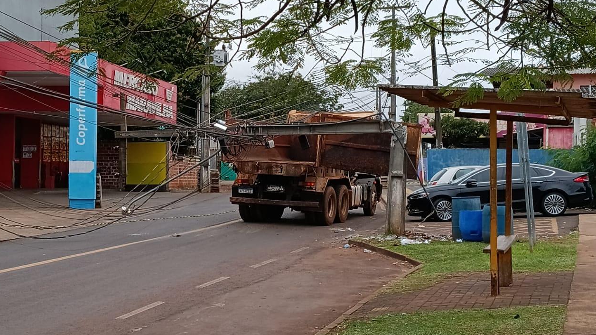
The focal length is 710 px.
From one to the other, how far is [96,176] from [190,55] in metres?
15.6

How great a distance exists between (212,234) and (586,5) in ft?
39.1

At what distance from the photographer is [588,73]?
22.4 feet

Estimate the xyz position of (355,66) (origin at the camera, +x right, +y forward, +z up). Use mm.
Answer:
(491, 6149, 868)

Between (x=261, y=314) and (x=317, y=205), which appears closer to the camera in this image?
(x=261, y=314)

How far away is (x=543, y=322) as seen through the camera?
648 cm

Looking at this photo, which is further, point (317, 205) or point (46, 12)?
point (317, 205)

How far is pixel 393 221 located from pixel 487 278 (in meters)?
6.33

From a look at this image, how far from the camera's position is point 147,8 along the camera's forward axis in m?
5.75

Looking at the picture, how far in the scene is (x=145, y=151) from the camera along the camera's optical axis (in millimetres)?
35946

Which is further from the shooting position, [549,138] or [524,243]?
[549,138]

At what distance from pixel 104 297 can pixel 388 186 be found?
28.7ft

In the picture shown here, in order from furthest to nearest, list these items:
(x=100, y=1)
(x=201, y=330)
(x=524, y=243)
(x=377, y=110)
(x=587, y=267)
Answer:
(x=377, y=110)
(x=524, y=243)
(x=587, y=267)
(x=201, y=330)
(x=100, y=1)

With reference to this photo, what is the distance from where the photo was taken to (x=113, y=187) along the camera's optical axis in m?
35.8

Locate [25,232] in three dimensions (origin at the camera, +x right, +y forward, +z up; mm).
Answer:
(-6383, 16530, -1520)

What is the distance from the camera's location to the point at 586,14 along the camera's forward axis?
5432 millimetres

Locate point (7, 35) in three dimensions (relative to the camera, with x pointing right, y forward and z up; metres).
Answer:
(-3.82, 9.25, 1.74)

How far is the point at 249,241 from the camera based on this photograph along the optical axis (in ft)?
50.2

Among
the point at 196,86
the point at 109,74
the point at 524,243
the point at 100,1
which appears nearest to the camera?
the point at 100,1

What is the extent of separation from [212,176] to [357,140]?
18671 mm

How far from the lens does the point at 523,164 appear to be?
479 inches

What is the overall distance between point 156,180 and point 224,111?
21.0 m

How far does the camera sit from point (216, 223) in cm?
1892
